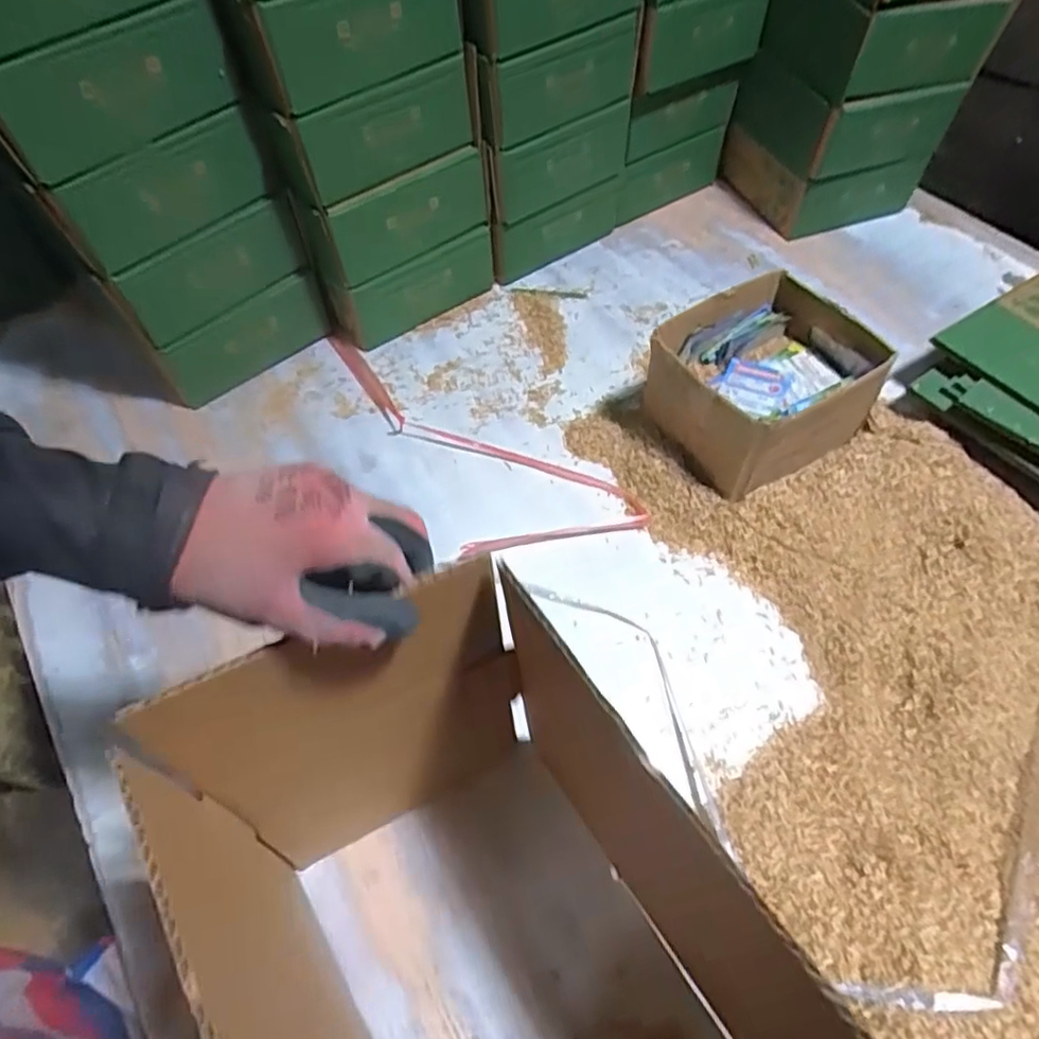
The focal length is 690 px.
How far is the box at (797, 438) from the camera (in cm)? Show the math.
Opposite edges: (698, 475), (865, 326)
Actual size ≈ 21.5 cm
Size in pixels = √((865 − 698)² + (475 − 326)²) = 224 px
Depth = focal length × actual size ÷ size in pixels = 690 × 21.5 ÷ 224 = 66.2 cm
